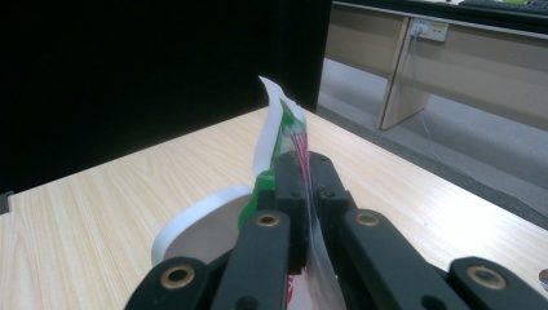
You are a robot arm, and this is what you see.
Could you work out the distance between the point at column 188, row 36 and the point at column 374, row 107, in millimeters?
Straight line: 1584 millimeters.
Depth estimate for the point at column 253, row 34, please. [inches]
Close to 43.0 inches.
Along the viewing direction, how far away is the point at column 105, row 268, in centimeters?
Close to 31.2 centimeters.
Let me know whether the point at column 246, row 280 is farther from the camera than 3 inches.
No
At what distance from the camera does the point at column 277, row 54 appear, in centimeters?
Approximately 120.9 centimeters.
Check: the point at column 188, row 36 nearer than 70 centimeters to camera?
No
